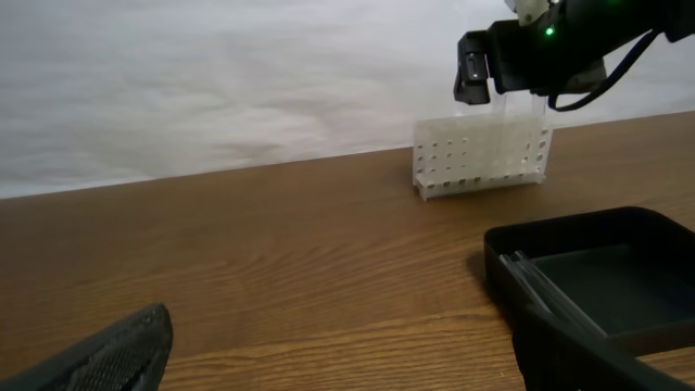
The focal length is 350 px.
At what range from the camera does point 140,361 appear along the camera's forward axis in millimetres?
85

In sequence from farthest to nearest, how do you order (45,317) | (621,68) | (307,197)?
(307,197), (45,317), (621,68)

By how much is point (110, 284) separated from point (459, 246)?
38.7 centimetres

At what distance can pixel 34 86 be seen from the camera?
1.703ft

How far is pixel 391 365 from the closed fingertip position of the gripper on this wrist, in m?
0.201

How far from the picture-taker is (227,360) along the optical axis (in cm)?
28.8

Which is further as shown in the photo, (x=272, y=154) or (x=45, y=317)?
(x=272, y=154)

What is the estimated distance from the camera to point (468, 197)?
18.94 inches

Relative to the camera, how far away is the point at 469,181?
483 millimetres

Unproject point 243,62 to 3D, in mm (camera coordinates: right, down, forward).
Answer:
(-151, -207, 542)

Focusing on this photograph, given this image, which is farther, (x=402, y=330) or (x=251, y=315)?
(x=251, y=315)

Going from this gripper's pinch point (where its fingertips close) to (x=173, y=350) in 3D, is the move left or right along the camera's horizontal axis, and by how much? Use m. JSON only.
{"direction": "left", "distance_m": 0.144}

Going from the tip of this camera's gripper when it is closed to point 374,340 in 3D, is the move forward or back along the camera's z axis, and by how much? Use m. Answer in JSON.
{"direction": "forward", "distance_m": 0.195}

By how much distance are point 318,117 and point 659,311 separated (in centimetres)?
49.3

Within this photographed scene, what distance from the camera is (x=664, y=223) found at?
0.336m

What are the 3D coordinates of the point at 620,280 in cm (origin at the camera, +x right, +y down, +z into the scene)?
(26.1, 7.9, 32.5)

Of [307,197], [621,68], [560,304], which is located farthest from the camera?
[307,197]

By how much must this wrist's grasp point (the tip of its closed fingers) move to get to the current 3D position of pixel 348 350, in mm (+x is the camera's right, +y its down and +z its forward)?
(5, 90, 190)

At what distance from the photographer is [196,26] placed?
50.9cm

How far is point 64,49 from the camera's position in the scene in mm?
502

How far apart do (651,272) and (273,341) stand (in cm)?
35.8

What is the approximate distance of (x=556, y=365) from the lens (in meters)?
0.077

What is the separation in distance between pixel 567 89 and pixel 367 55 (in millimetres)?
329

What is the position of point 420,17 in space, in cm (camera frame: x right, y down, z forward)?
(12.4, -27.8, 54.6)

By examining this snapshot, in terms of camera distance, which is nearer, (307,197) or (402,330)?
(402,330)

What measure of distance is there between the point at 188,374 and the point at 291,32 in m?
0.467

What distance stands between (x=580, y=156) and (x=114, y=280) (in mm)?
675
